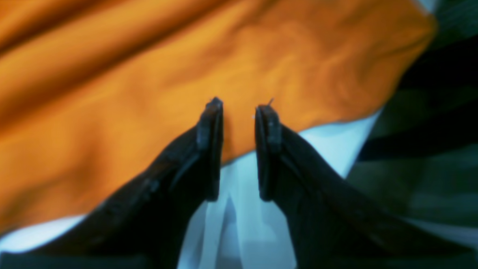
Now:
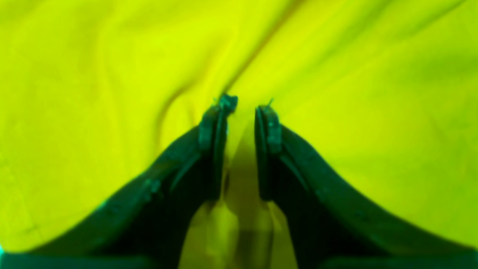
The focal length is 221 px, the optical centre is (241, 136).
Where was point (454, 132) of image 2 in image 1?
hidden
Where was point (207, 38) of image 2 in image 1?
out of view
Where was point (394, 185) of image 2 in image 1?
hidden
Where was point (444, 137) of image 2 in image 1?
hidden
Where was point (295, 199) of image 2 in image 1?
on the gripper
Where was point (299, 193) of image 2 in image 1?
on the gripper
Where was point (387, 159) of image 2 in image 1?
hidden
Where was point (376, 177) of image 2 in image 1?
hidden
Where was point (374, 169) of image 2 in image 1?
hidden
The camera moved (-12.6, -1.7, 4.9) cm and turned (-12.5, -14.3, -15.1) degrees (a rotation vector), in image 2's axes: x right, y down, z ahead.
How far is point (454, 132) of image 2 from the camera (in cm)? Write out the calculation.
Same point in image 1: hidden, so can't triangulate
Estimated depth ≈ 12.0 cm
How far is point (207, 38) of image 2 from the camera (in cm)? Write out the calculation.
Same point in image 1: out of view, so can't triangulate
Estimated depth ≈ 11.4 cm
